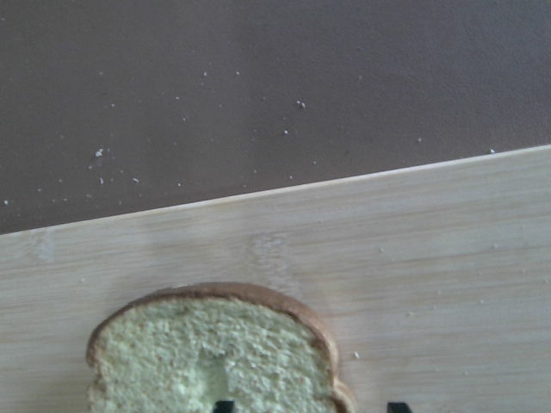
Operator: Guess how far the surface at <96, 115> is from the lens. (in cm) Round it.
Robot: 20 cm, roughly.
Operator: Camera-to-surface at <483, 154> range (cm)? Round it.
Robot: It's about 16 cm away.
Operator: depth of the surface at <290, 174>
(in cm) Round it.
Robot: Estimated at 18 cm.
Operator: What is the direct line distance between the surface at <523, 186> and the surface at <290, 174> (cm)? Round it.
Robot: Estimated: 9 cm.
Operator: Compute the depth of the surface at <147, 101> in camera coordinates. (in cm) Round it.
Robot: About 19 cm.
Operator: From the surface at <147, 101>, how far is the surface at <96, 115> (cm)? Round it.
Robot: I'd say 3 cm.
Operator: How far back from the lens is the surface at <523, 186> (cm)? Round it.
Robot: The camera is 15 cm from the surface at <523, 186>.
Operator: What is the distance between the camera and the surface at <315, 249> (cm)? Round it.
Robot: I'd say 16 cm.
